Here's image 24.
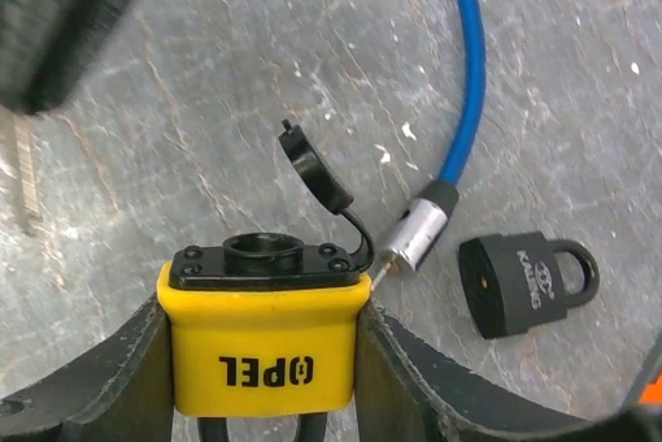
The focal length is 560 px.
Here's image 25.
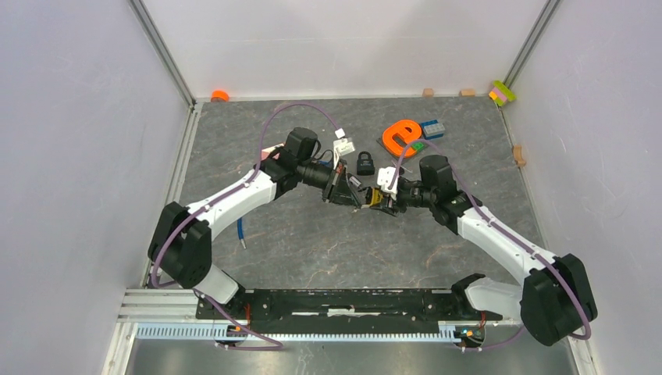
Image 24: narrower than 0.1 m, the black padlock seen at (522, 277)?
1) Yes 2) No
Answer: 1
